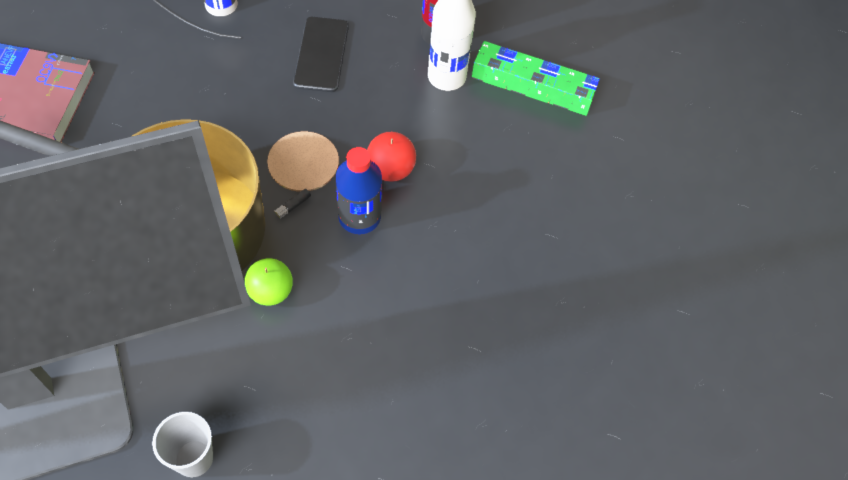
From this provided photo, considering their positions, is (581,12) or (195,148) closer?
(195,148)

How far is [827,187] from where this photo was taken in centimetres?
131.8

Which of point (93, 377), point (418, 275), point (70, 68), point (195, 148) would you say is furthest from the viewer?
point (70, 68)

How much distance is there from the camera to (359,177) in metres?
1.135

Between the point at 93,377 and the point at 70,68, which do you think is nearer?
the point at 93,377

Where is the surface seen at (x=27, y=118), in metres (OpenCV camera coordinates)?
(-0.568, -0.174, 1.267)

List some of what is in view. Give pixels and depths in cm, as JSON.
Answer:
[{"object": "box", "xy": [535, 78], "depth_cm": 133.9}, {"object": "bottle", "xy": [359, 192], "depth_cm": 114.6}]

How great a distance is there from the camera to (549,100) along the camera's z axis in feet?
4.461

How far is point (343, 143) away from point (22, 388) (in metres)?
0.545

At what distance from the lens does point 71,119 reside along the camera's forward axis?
130.3cm

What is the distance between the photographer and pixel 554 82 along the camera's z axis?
1.338 m

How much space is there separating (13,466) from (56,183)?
48.2 cm

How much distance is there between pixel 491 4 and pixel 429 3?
0.535 feet

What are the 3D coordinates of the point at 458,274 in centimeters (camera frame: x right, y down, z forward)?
(4.7, 4.7, 121.5)

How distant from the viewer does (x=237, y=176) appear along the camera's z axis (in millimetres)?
1257

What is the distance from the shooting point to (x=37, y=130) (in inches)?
49.55

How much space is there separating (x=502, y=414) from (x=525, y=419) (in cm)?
3.0

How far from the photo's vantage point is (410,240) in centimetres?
123.6
